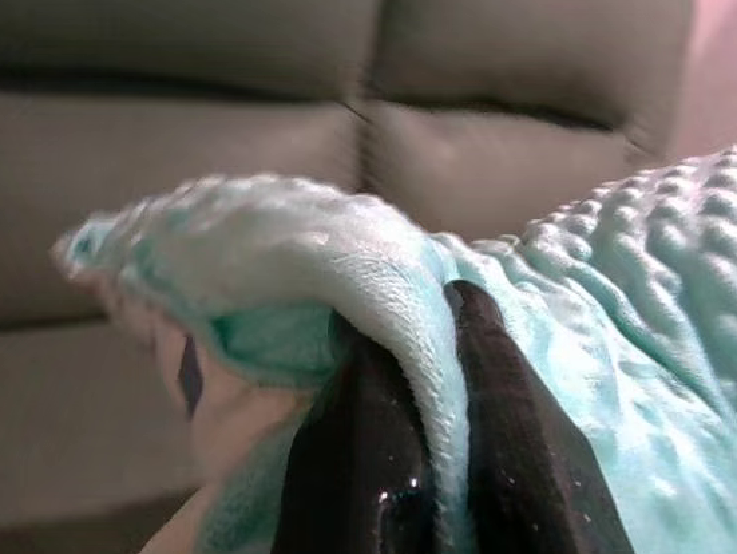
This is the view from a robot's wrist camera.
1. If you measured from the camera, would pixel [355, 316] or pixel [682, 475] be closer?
pixel [355, 316]
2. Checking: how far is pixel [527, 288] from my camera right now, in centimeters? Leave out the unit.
13.7
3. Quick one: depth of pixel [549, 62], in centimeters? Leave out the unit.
81.6
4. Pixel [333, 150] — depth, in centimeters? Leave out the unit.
76.9
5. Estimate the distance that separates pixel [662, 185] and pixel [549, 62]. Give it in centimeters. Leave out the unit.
72.5
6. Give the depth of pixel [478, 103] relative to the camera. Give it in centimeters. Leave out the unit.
84.5
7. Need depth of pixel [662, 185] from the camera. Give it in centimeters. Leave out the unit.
17.8
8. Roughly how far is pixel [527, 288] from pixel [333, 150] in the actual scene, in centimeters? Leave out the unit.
66.4
